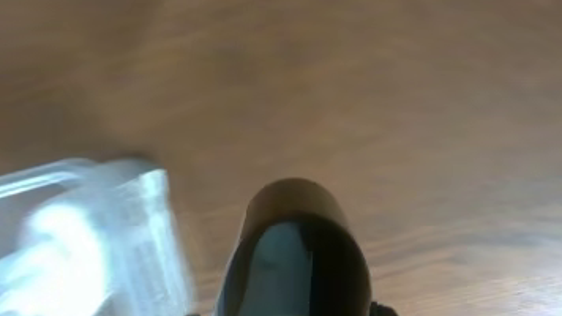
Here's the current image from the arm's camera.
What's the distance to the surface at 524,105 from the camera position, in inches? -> 11.9 in
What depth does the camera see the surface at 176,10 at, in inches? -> 12.4 in
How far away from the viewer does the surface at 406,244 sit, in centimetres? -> 32.1 cm
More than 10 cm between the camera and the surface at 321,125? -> Yes
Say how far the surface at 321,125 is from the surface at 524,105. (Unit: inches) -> 4.7 in
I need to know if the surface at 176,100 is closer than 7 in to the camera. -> No
